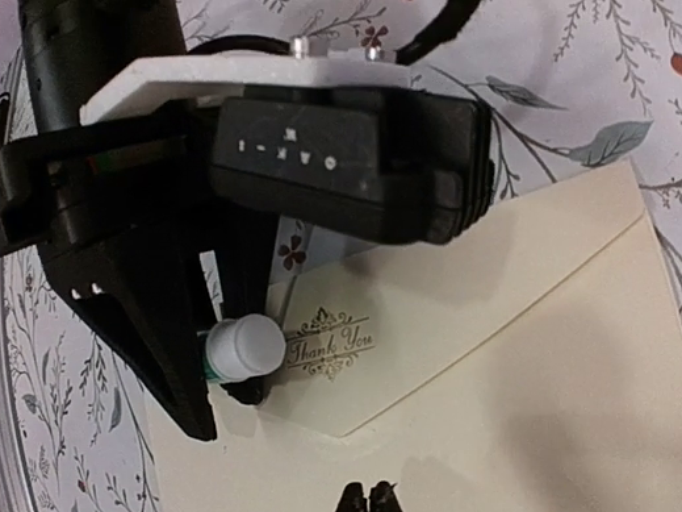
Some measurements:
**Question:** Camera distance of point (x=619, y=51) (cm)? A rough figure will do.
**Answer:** About 12 cm.

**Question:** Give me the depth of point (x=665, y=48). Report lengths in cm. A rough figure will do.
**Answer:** About 11 cm.

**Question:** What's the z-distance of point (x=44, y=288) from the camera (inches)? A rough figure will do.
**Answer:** About 11 in.

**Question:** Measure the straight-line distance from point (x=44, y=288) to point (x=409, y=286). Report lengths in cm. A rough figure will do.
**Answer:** About 28 cm.

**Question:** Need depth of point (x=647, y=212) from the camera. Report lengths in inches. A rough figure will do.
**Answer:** About 4 in.

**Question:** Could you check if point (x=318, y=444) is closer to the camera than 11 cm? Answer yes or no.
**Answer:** No.

